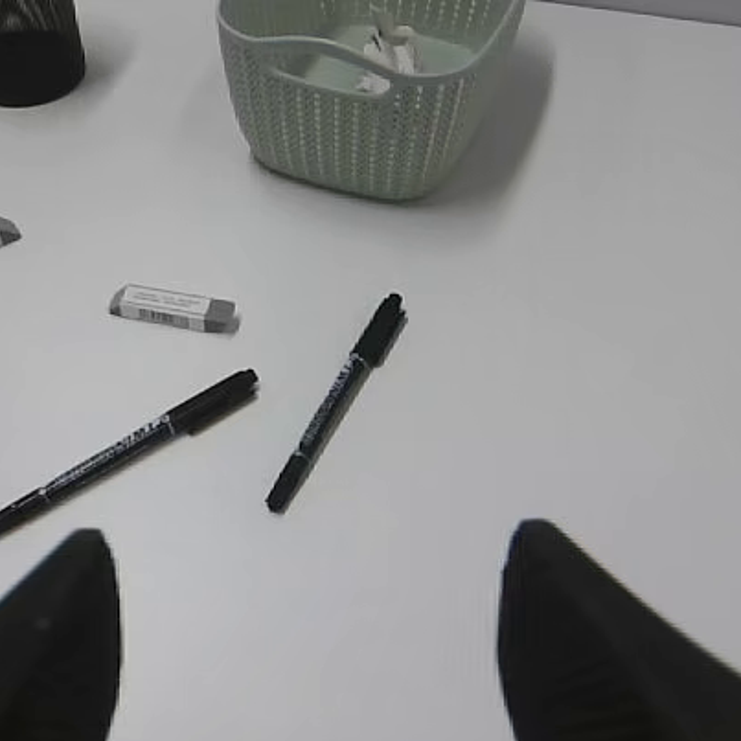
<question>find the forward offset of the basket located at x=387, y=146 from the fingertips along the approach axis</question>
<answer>Approx. 38.9 centimetres</answer>
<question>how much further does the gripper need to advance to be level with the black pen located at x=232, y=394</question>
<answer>Approx. 28.7 centimetres</answer>
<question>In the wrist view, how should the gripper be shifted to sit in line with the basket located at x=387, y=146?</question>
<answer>Right: 4.5 centimetres, up: 0.2 centimetres</answer>
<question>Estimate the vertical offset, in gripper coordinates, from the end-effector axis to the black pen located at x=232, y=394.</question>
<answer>Down: 9.5 centimetres</answer>
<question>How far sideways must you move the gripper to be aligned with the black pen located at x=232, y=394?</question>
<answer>Left: 3.3 centimetres</answer>
